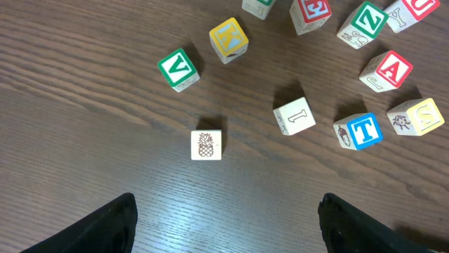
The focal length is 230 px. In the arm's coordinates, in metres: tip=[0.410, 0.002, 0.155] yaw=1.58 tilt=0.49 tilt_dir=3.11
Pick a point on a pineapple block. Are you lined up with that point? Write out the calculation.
Pineapple block: at (205, 138)
Where the gripper would land: (221, 161)
Error right in the picture ~ -0.017 m
Error up in the picture ~ 0.027 m
Picture right, in the arm's axes = (cos(yaw), sin(yaw)) = (cos(1.58), sin(1.58)) = (-0.009, 1.000)
Picture up, in the arm's axes = (-sin(yaw), cos(yaw)) = (-1.000, -0.009)
Move = error right * picture right + error up * picture up = -0.017 * (-0.009, 1.000) + 0.027 * (-1.000, -0.009) = (-0.027, -0.017) m
Target = tip + move = (0.410, 0.002) + (-0.027, -0.017) = (0.383, -0.015) m
Length of the move = sqrt((-0.027)**2 + (-0.017)**2) = 0.032 m
Lined up (within 0.02 m)? 0.032 >= 0.02, so no
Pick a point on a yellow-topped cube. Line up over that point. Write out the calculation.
Yellow-topped cube: at (229, 41)
Where the gripper would land: (221, 161)
Error right in the picture ~ 0.006 m
Error up in the picture ~ 0.123 m
Picture right, in the arm's axes = (cos(yaw), sin(yaw)) = (cos(1.58), sin(1.58)) = (-0.009, 1.000)
Picture up, in the arm's axes = (-sin(yaw), cos(yaw)) = (-1.000, -0.009)
Move = error right * picture right + error up * picture up = 0.006 * (-0.009, 1.000) + 0.123 * (-1.000, -0.009) = (-0.123, 0.005) m
Target = tip + move = (0.410, 0.002) + (-0.123, 0.005) = (0.287, 0.007) m
Length of the move = sqrt((-0.123)**2 + 0.005**2) = 0.123 m
Already lined up (within 0.02 m)? 0.123 >= 0.02, so no
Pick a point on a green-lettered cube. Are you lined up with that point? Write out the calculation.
Green-lettered cube: at (177, 67)
Where the gripper would land: (221, 161)
Error right in the picture ~ -0.046 m
Error up in the picture ~ 0.096 m
Picture right, in the arm's axes = (cos(yaw), sin(yaw)) = (cos(1.58), sin(1.58)) = (-0.009, 1.000)
Picture up, in the arm's axes = (-sin(yaw), cos(yaw)) = (-1.000, -0.009)
Move = error right * picture right + error up * picture up = -0.046 * (-0.009, 1.000) + 0.096 * (-1.000, -0.009) = (-0.096, -0.047) m
Target = tip + move = (0.410, 0.002) + (-0.096, -0.047) = (0.314, -0.045) m
Length of the move = sqrt((-0.096)**2 + (-0.047)**2) = 0.107 m
Lined up (within 0.02 m)? 0.107 >= 0.02, so no
